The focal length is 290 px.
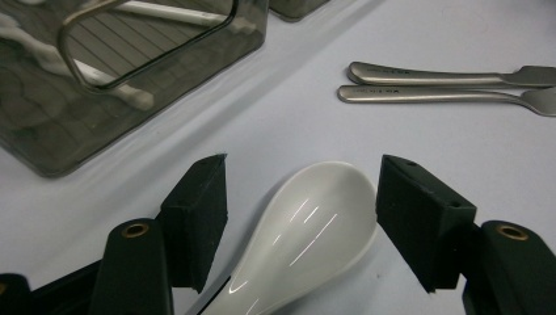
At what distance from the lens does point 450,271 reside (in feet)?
0.228

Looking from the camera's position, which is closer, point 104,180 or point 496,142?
point 104,180

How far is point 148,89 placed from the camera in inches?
5.42

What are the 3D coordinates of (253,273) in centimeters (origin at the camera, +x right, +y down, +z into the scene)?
(-1.0, 4.8, 11.7)

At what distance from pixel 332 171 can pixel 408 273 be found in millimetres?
57

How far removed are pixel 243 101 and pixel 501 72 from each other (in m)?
0.196

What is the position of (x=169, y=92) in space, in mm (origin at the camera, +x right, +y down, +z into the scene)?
(-57, -35, 151)

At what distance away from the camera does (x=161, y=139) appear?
0.147 m

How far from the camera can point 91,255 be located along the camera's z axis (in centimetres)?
11.3

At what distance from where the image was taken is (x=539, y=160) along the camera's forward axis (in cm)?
16.9

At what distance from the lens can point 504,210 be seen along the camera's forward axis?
0.148 meters

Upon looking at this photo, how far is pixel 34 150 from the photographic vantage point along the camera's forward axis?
11.3 cm

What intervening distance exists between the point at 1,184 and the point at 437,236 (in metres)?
0.170

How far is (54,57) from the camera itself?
0.316ft

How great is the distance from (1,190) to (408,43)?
0.856 ft

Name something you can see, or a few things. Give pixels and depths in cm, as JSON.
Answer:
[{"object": "white ceramic spoon", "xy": [307, 230], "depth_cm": 12.9}]

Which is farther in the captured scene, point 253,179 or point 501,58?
point 501,58

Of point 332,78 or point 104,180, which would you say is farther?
point 332,78
